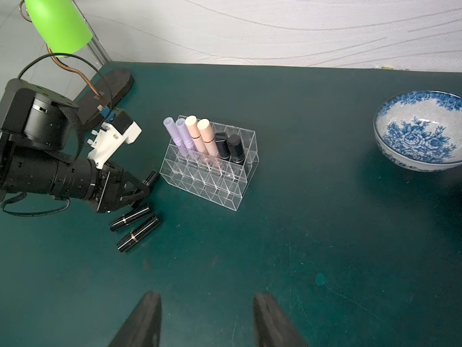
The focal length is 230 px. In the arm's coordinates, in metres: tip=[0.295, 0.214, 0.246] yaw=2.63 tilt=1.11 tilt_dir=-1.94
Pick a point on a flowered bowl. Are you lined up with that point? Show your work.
Flowered bowl: pixel (434, 129)
Spot straight below the gripper: (255, 338)
Gap right in the picture ≈ 0.275 m
Gap up in the picture ≈ 0.219 m
Picture right, in the arm's axes = (cos(yaw), sin(yaw)) = (cos(2.63), sin(2.63)) = (-0.872, 0.490)
Picture up, in the arm's axes = (-sin(yaw), cos(yaw)) = (-0.490, -0.872)
Move = gap right × picture right + gap up × picture up = 0.275 × (-0.872, 0.490) + 0.219 × (-0.490, -0.872) = (-0.347, -0.056) m
Target = tip + move = (0.295, 0.214) + (-0.347, -0.056) = (-0.052, 0.158) m
Length of the move = √((-0.347)² + (-0.056)²) = 0.351 m
Lined up (within 0.02 m)? 0.351 ≥ 0.02, so no
